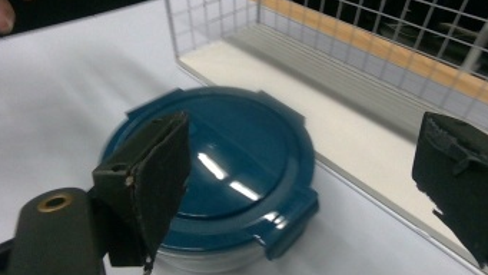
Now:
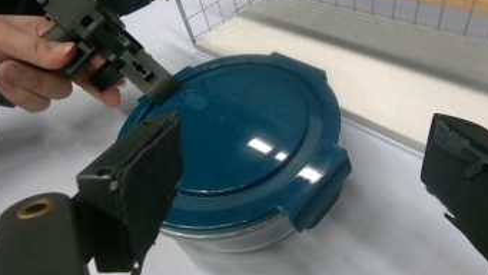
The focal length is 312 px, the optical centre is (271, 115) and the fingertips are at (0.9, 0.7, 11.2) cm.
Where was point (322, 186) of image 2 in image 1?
[295, 222]
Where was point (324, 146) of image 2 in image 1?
[298, 187]
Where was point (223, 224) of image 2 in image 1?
[197, 246]
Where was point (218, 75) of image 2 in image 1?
[206, 102]
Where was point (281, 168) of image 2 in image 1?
[260, 203]
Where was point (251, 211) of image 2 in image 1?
[226, 238]
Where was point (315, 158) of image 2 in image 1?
[289, 196]
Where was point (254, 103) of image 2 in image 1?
[239, 138]
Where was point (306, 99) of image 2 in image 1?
[286, 141]
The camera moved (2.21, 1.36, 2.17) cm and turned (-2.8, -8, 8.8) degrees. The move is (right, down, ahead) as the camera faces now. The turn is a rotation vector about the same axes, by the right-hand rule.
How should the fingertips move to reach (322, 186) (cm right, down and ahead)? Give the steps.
In image 1: (295, 222)
Lens distortion: small
Without the rotation = (295, 222) rotated by (2.8, 8, -8.8) degrees = (354, 199)
Shift in x = 354 - 322 = 32 px
Pixels from centre = 354 - 271 = 83 px
Depth = (focal length * move right - pixels from centre * move ahead) / shift = (312 * 2.21 - 83 * 2.17) / 32 = (689.52 - 180.11) / 32 = 509.41 / 32 = 15.9 cm
Right of the camera = (x - centre x) * depth / focal length = (322 - 271) * 15.9 / 312 = 2.6 cm
Down from the camera = (y - centre y) * depth / focal length = (186 - 115) * 15.9 / 312 = 3.6 cm
From the fingertips = (right, down, depth) - fingertips = (2.6, 3.6, 15.9) - (0.9, 0.7, 11.2) = (1.7, 2.9, 4.7) cm
Between the fingers? no
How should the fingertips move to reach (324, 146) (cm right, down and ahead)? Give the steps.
In image 1: (298, 187)
Lens distortion: small
Without the rotation = (298, 187) rotated by (2.8, 8, -8.8) degrees = (352, 164)
Shift in x = 352 - 324 = 28 px
Pixels from centre = 352 - 271 = 81 px
Depth = (focal length * move right - pixels from centre * move ahead) / shift = (312 * 2.21 - 81 * 2.17) / 28 = (689.52 - 175.77) / 28 = 513.75 / 28 = 18.3 cm
Right of the camera = (x - centre x) * depth / focal length = (324 - 271) * 18.3 / 312 = 3.1 cm
Down from the camera = (y - centre y) * depth / focal length = (146 - 115) * 18.3 / 312 = 1.8 cm
From the fingertips = (right, down, depth) - fingertips = (3.1, 1.8, 18.3) - (0.9, 0.7, 11.2) = (2.2, 1.1, 7.1) cm
Between the fingers? no
